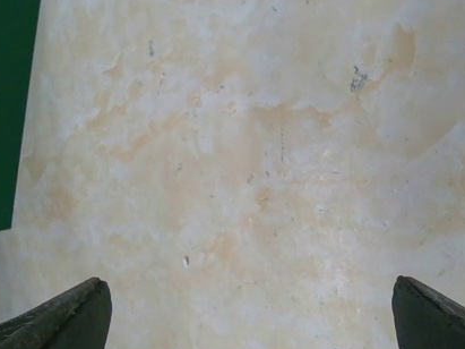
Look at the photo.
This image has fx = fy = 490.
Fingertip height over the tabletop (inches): 4.7
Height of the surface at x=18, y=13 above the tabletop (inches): 0.7
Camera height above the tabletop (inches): 9.1
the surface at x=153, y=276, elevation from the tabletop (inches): 0.0
